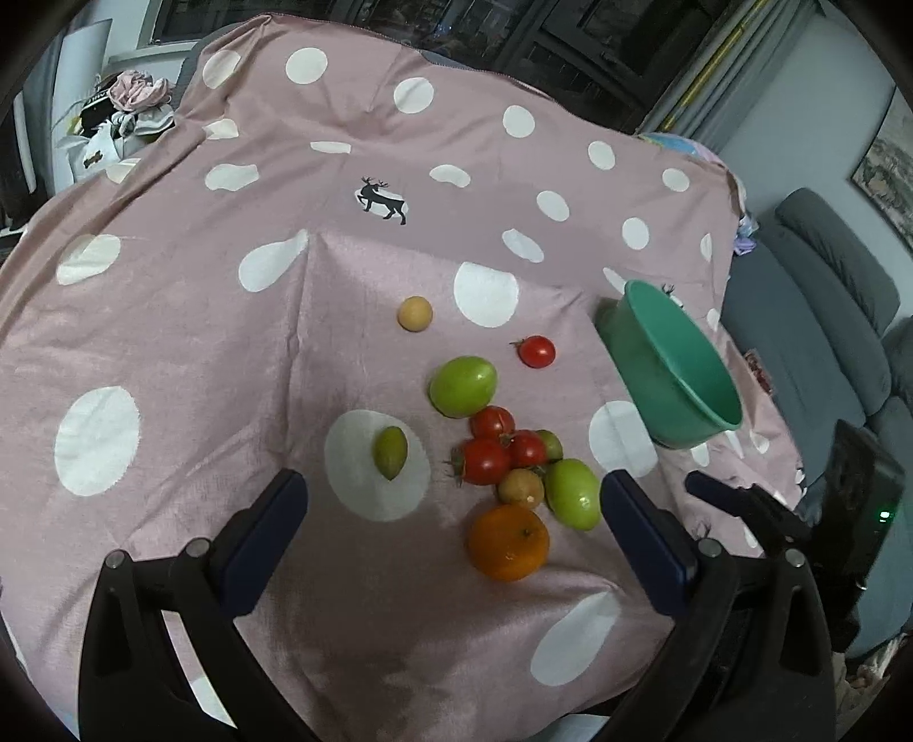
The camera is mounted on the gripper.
Assuming x increases rightward, does the green bowl located at (679, 384) have a smaller x-coordinate than the image's centre pixel?
no
A card covers exactly one half of the image, right or left. Which half must it be if the part of the green bowl located at (679, 384) is showing?
left
